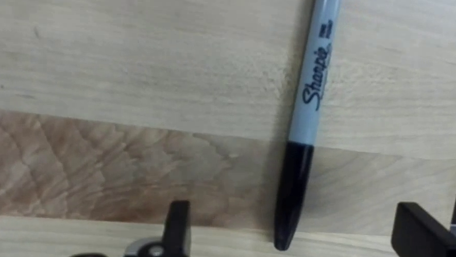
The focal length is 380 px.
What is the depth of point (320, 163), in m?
0.185
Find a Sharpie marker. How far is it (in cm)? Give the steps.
Pixel: (306, 118)
Opposite edges: (292, 116), (318, 121)
Size in pixels = sqrt((318 - 292)**2 + (121 - 116)**2) = 26 px
True size ~ 1.2 cm
Depth = focal length * true size / size in pixels = 380 * 1.2 / 26 = 17.5 cm
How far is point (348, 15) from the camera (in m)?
0.175
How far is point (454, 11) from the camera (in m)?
0.188
